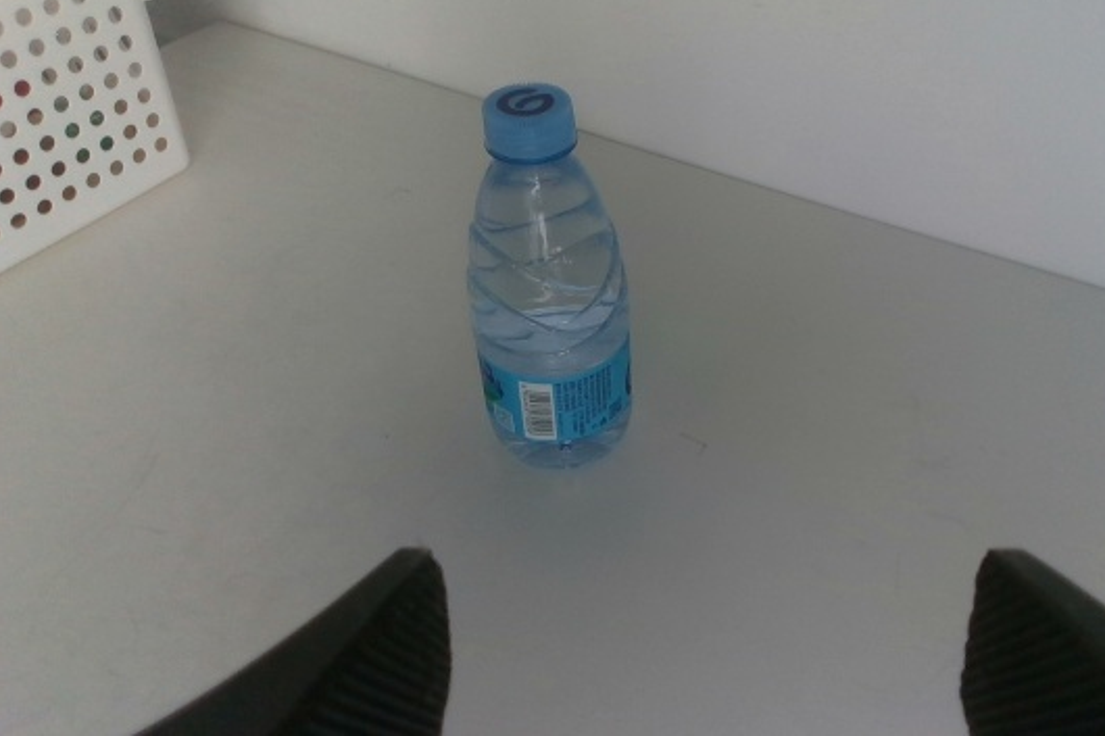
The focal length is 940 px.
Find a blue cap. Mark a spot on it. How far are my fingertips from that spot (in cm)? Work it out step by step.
Where the fingertips would meet: pixel (712, 611), depth ≈ 11.9 cm
Blue cap: pixel (528, 109), depth ≈ 32.4 cm
Ahead = object depth − fingertip depth = 32.4 − 11.9 = 20.5 cm
Right of the fingertips ≈ -5.2 cm
Down from the fingertips ≈ -11.7 cm
Total distance = √(ahead² + right² + down²) = √(20.5² + (-5.2)² + (-11.7)²) = 24.2 cm
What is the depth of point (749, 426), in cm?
45.1
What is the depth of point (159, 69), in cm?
55.8
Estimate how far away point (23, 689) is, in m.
0.346
